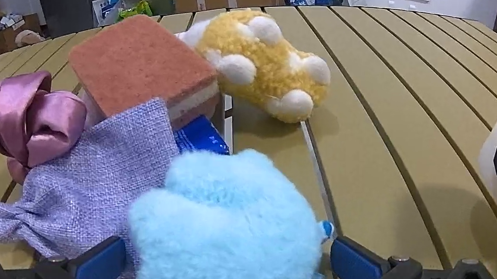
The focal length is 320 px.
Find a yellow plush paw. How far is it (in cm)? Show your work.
Location: (265, 67)
Endpoints: (227, 95), (281, 30)
Size in the image = sqrt((281 - 227)^2 + (95 - 30)^2) = 85 px
True size ≈ 5.6 cm
Distance from the camera = focal length * true size / size in the image = 320 * 5.6 / 85 = 21.1 cm
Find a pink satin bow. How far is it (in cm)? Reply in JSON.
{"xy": [28, 123], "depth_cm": 15.1}
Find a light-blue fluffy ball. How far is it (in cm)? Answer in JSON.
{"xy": [227, 239], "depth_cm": 11.9}
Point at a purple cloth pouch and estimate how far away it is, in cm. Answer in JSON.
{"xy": [93, 183], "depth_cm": 16.6}
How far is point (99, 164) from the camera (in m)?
0.172
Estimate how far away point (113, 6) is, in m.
1.766
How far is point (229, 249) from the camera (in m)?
0.117
